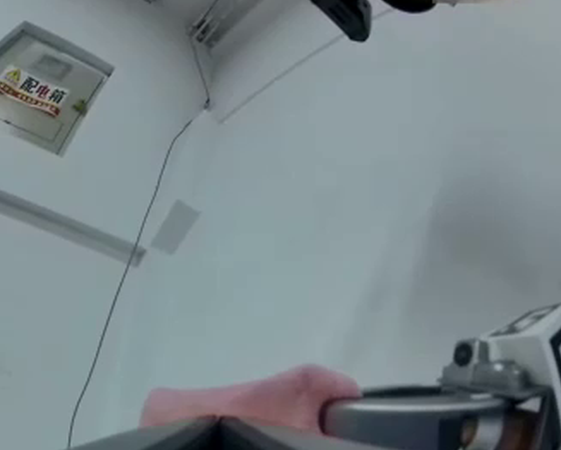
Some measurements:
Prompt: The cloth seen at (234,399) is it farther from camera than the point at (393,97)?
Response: No

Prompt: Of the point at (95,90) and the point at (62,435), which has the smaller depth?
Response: The point at (62,435)

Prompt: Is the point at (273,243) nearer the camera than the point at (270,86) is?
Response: Yes

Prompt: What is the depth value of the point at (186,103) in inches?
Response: Roughly 47.3 inches

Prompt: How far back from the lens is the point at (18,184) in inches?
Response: Roughly 20.1 inches

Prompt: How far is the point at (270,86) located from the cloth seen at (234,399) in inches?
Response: Roughly 43.6 inches

